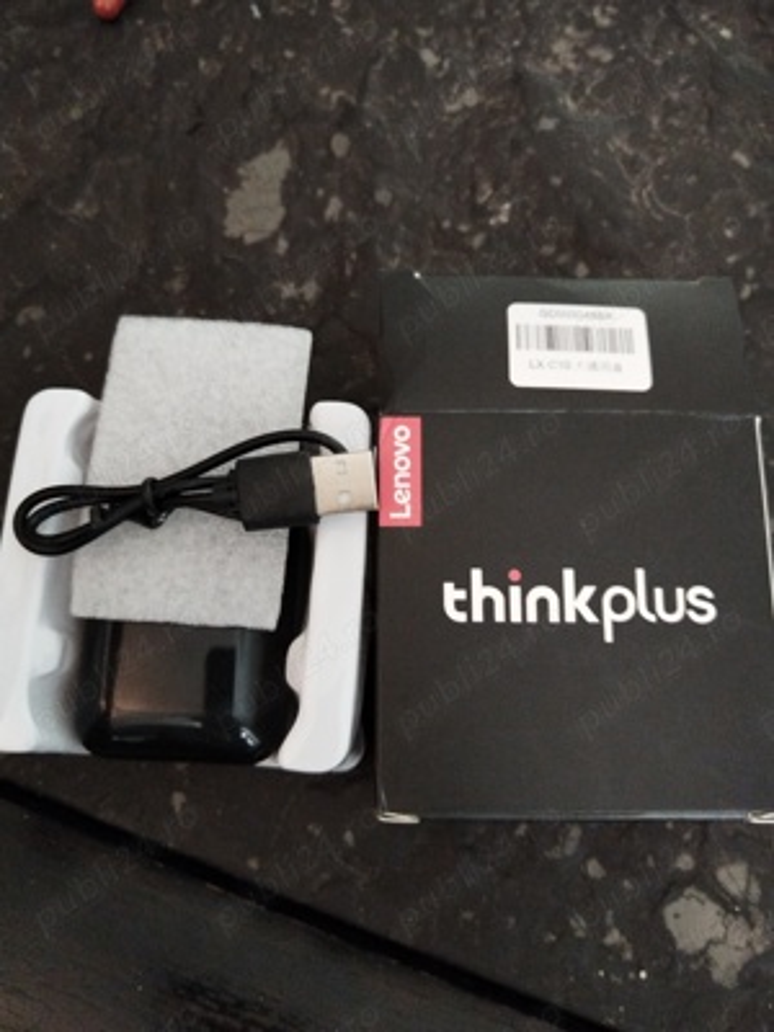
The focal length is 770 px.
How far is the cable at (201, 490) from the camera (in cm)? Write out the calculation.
Edges: (13, 515), (377, 469)
True span ~ 7.8 cm
Apparent span = sqrt((377 - 13)**2 + (515 - 469)**2) = 367 px
Depth = focal length * true span / apparent span = 770 * 7.8 / 367 = 16.4 cm
